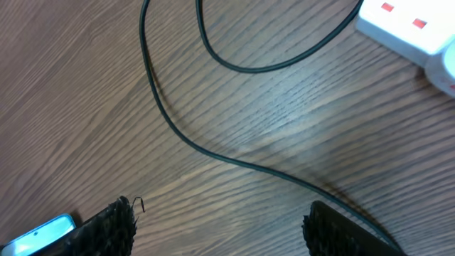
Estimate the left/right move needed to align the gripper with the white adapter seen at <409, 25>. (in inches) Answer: right by 4.8 inches
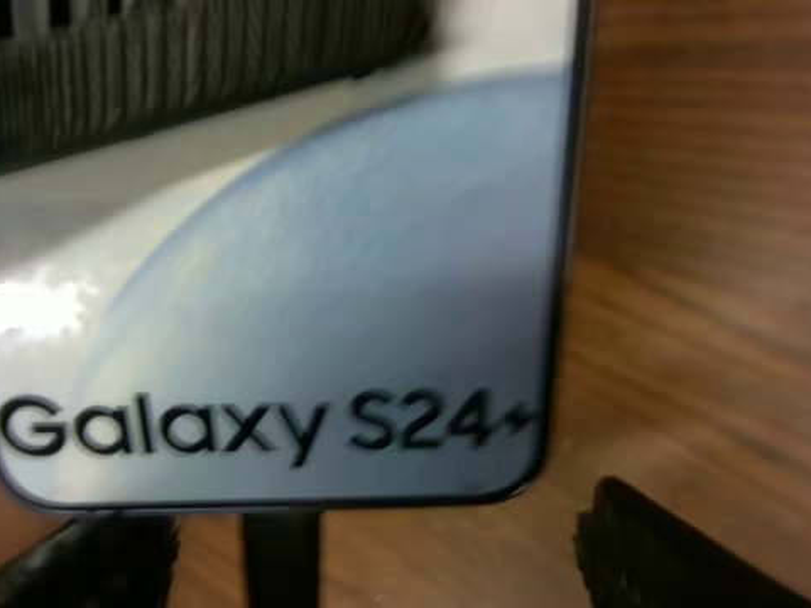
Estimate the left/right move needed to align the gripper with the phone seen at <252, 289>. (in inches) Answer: left by 0.6 inches
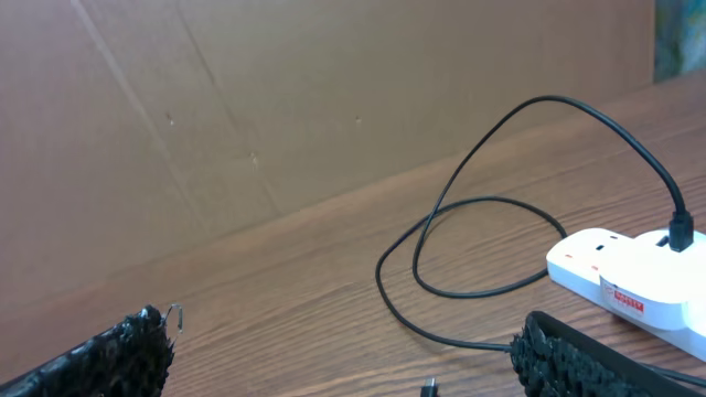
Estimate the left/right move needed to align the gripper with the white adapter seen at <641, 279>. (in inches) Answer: right by 7.3 inches
